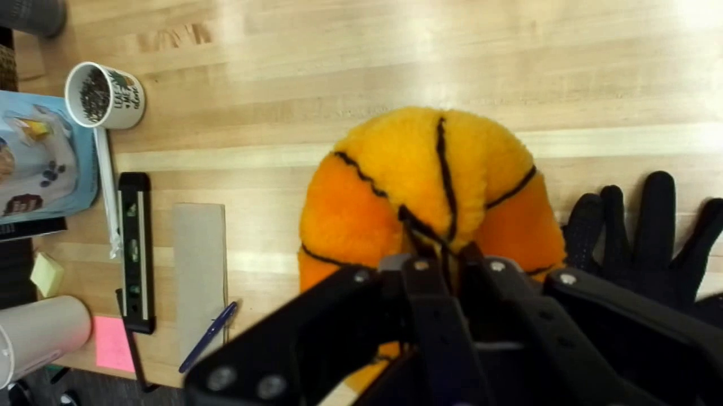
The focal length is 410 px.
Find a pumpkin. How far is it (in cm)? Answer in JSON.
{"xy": [350, 211], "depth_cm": 16.8}
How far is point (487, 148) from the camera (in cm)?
16.5
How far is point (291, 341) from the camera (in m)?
0.092
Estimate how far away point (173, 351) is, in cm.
57.0
